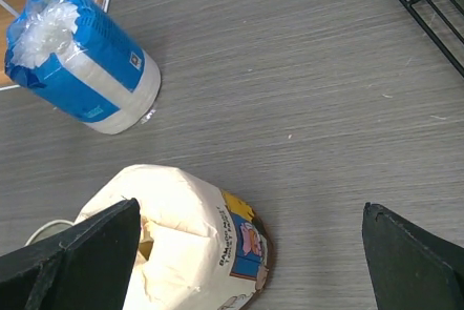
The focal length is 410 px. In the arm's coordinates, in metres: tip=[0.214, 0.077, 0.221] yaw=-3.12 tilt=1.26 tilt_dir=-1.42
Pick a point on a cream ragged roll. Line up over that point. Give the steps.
Cream ragged roll: at (204, 253)
Going straight down, the gripper lands at: (344, 272)
Gap right in the picture ≈ -0.069 m
Gap up in the picture ≈ 0.001 m
Picture right, in the arm's axes = (cos(yaw), sin(yaw)) = (cos(-3.12), sin(-3.12)) = (-1.000, -0.022)
Picture up, in the arm's axes = (-sin(yaw), cos(yaw)) = (0.022, -1.000)
Move = gap right * picture right + gap up * picture up = -0.069 * (-1.000, -0.022) + 0.001 * (0.022, -1.000) = (0.069, 0.001) m
Goal = tip + move = (0.214, 0.077) + (0.069, 0.001) = (0.283, 0.078) m
Length of the move = sqrt(0.069^2 + 0.001^2) = 0.069 m
Already lined up (within 0.02 m)? 0.069 >= 0.02, so no
